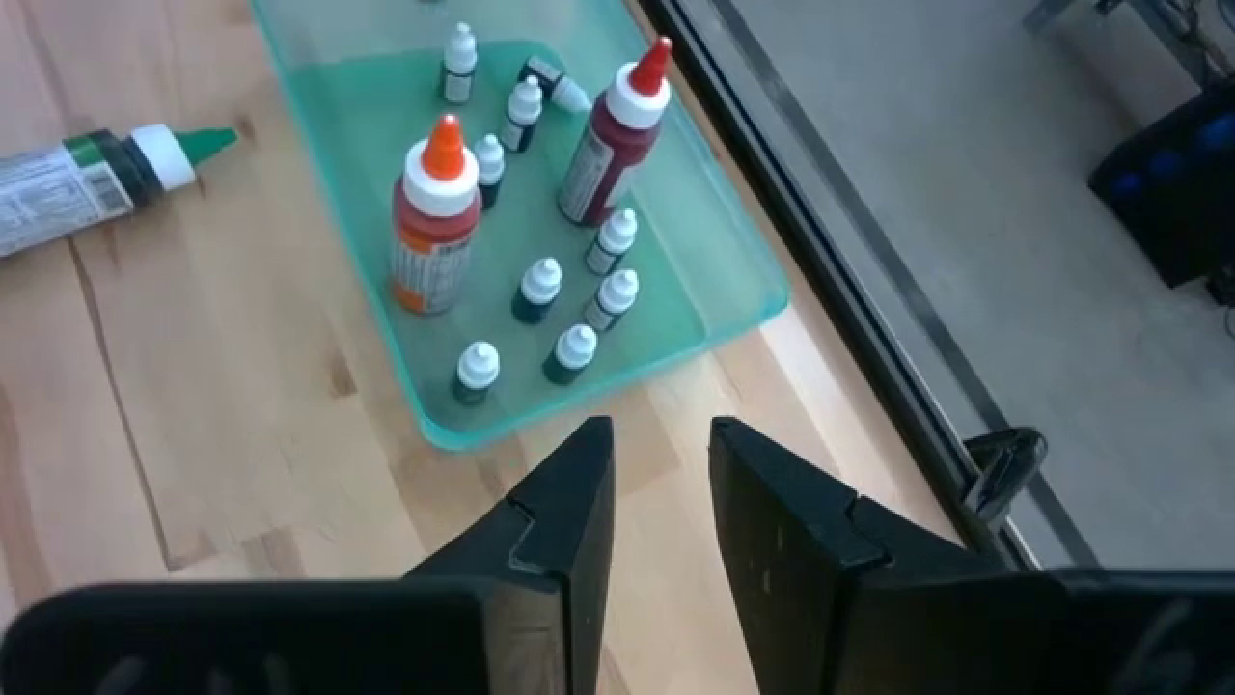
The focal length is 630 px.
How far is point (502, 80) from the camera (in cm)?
38.6
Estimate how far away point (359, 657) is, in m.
0.04
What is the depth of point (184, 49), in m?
0.33
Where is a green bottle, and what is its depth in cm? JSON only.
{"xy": [74, 184], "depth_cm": 25.2}
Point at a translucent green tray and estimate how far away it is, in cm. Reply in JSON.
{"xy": [357, 83], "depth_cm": 35.1}
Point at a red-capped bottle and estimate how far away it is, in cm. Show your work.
Position in the image: (624, 124)
Edge pixels: (590, 114), (650, 145)
Apparent span = √((650 − 590)² + (145 − 114)²) = 68 px
True span ≈ 3.2 cm
Distance = focal length × true span / apparent span = 630 × 3.2 / 68 = 29.6 cm
